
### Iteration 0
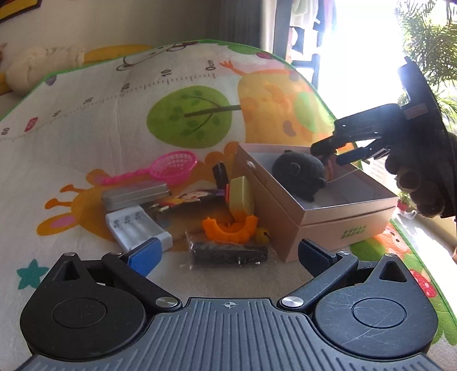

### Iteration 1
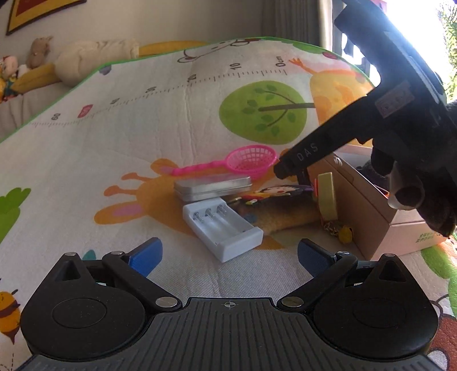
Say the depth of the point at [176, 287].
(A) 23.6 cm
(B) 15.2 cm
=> B
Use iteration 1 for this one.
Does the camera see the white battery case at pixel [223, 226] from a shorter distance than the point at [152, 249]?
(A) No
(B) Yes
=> A
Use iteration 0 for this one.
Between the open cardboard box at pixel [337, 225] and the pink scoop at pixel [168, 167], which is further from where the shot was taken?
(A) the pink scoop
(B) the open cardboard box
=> A
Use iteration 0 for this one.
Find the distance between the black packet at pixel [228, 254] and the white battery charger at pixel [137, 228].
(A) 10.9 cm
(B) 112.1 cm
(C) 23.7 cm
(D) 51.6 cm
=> A
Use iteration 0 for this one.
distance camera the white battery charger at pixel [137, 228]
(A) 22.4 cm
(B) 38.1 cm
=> A
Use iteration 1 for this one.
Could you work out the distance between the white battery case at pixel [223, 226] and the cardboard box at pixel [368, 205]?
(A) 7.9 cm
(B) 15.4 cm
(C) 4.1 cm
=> B
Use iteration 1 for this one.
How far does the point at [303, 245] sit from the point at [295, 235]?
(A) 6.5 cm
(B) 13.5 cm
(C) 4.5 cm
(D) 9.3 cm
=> D
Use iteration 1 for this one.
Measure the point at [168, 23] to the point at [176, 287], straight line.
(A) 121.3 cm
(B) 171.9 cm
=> A
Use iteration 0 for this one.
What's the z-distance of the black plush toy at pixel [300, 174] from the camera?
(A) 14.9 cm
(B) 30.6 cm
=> B
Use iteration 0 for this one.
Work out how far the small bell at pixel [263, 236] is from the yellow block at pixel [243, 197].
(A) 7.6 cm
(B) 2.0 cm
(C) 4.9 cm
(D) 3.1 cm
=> C
